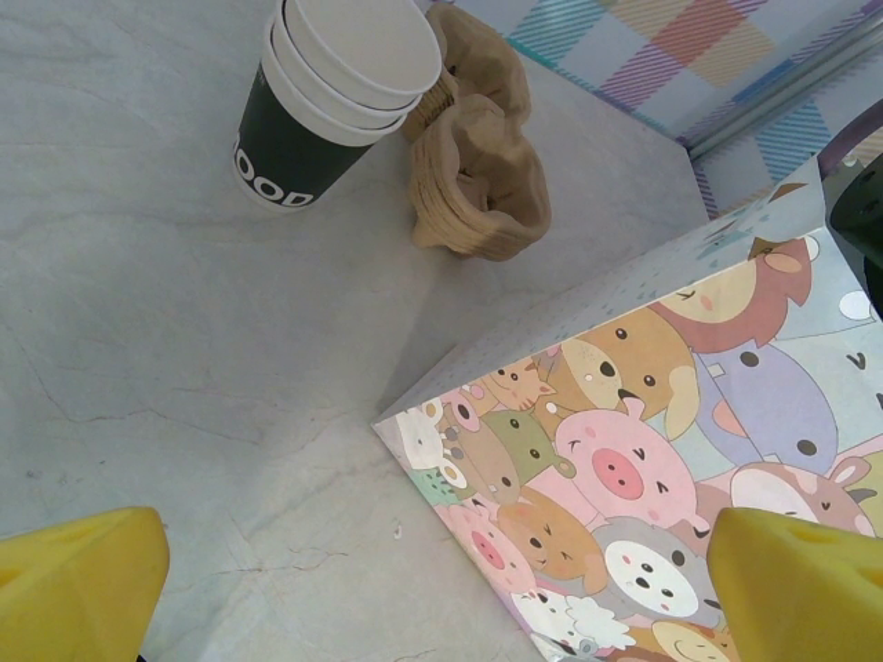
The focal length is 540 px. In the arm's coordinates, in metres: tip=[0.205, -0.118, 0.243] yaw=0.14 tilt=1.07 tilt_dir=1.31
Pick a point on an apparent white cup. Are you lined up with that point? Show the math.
Apparent white cup: at (373, 48)
Spot straight below the gripper: (159, 589)
Gap right in the image ≈ 0.019 m
Gap up in the image ≈ 0.241 m
Image right, in the arm's axes = (cos(yaw), sin(yaw)) = (cos(0.14), sin(0.14)) = (0.990, 0.140)
Image up, in the arm's axes = (-sin(yaw), cos(yaw)) = (-0.140, 0.990)
Move = gap right · image right + gap up · image up = 0.019 · (0.990, 0.140) + 0.241 · (-0.140, 0.990) = (-0.015, 0.241) m
Goal = tip + move = (0.205, -0.118) + (-0.015, 0.241) = (0.190, 0.123) m
Distance to move = √((-0.015)² + 0.241²) = 0.241 m
Lined up (within 0.02 m)? 0.241 ≥ 0.02, so no
